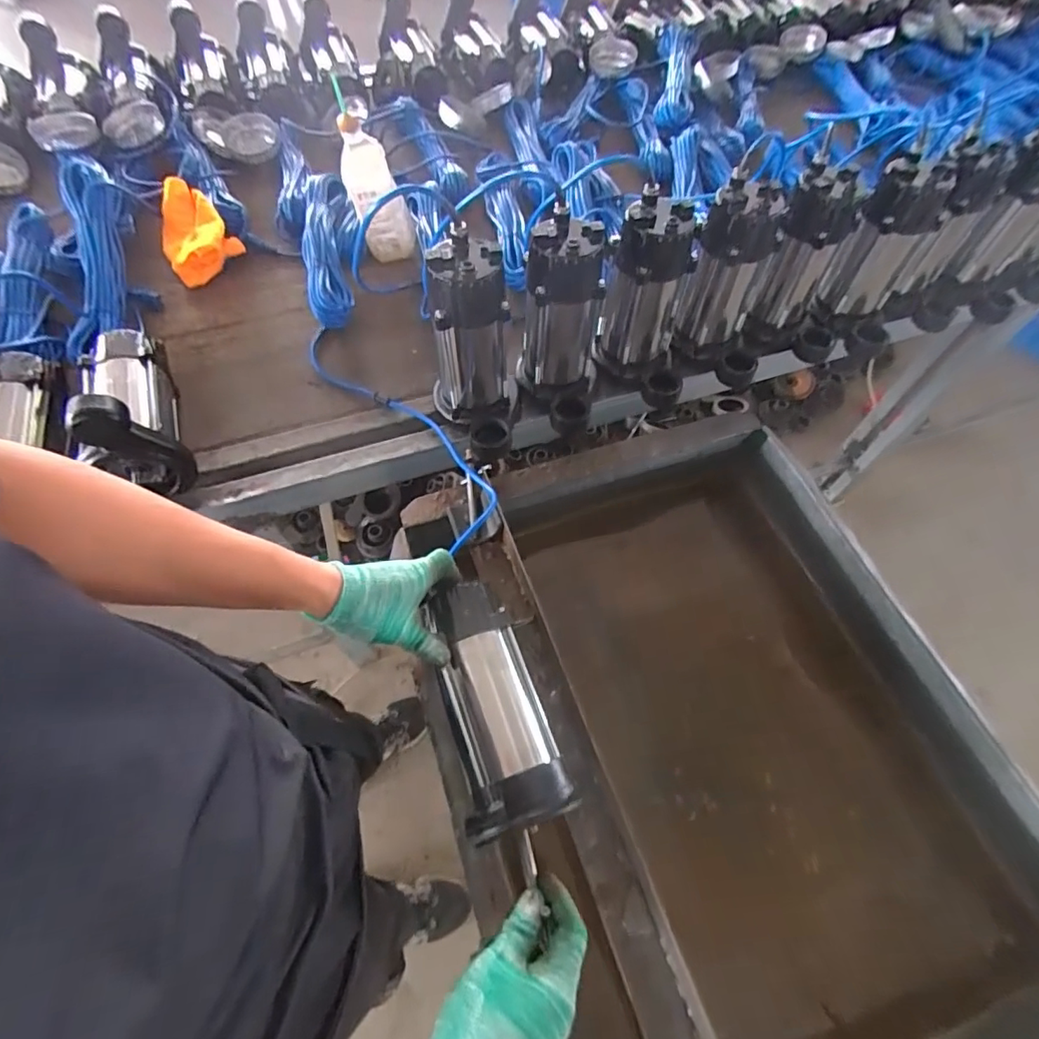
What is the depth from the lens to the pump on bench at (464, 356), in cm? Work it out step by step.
Edges: (463, 222), (480, 463)
True size across the view ≈ 30.3 cm
Size in the image = √((480 − 463)² + (463 − 222)²) = 242 px
Focal length ≈ 530 px
Distance = focal length × true size ÷ size in the image = 530 × 30.3 ÷ 242 = 66.4 cm
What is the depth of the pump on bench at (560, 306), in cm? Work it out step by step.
Edges: (568, 210), (550, 423)
True size across the view ≈ 27.7 cm
Size in the image = √((568 − 550)² + (423 − 210)²) = 214 px
Distance = focal length × true size ÷ size in the image = 530 × 27.7 ÷ 214 = 68.6 cm
